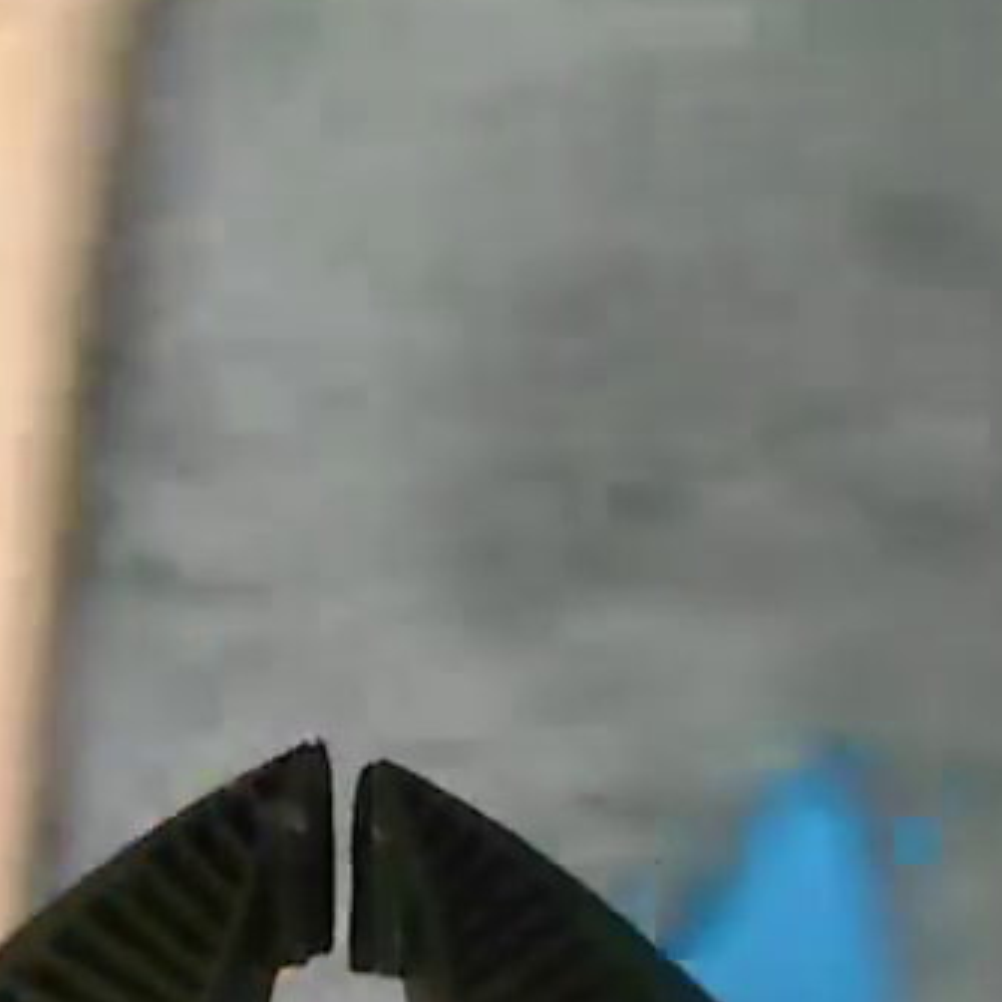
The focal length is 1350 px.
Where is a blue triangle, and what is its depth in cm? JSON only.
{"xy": [791, 943], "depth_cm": 15.6}
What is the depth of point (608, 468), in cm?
14.2
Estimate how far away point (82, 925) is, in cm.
10.2
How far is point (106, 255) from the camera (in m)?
0.14
